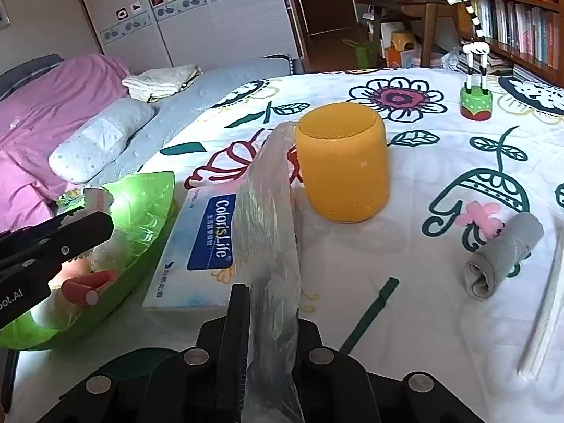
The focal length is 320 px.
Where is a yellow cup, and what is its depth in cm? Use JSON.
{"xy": [342, 140], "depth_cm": 20.9}
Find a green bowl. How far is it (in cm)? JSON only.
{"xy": [144, 210], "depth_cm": 33.9}
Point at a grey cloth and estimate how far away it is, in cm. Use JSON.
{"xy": [492, 262], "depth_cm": 15.9}
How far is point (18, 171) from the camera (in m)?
1.077
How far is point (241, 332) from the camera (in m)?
0.088
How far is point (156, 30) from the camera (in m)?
3.132
